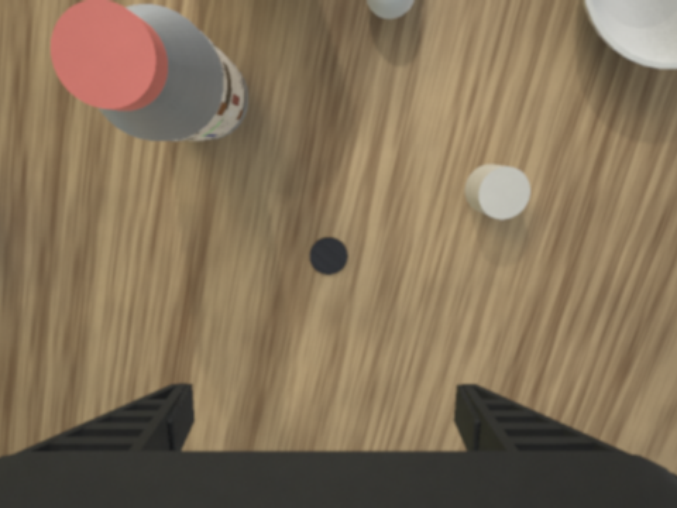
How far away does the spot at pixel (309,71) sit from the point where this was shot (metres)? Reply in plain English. Close to 0.284 m.
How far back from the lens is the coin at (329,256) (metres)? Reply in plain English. About 0.309 m.
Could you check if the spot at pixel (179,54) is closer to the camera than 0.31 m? yes
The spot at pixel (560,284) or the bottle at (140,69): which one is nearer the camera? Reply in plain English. That would be the bottle at (140,69).
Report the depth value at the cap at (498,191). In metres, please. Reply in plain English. I'd say 0.282 m.
